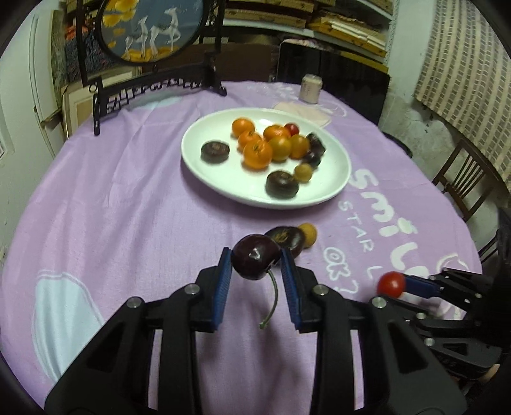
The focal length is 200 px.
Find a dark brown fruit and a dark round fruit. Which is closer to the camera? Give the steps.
Dark brown fruit: pixel (288, 237), depth ≈ 18.1 cm
Dark round fruit: pixel (254, 252), depth ≈ 10.8 cm
Depths: 10.8 < 18.1
Answer: dark round fruit
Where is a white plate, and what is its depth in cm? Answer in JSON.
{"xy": [242, 185], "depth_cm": 25.0}
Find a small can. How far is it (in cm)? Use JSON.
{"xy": [311, 82], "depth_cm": 49.9}
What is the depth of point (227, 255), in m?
0.110
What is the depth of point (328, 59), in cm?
98.1
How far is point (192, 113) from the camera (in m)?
0.400
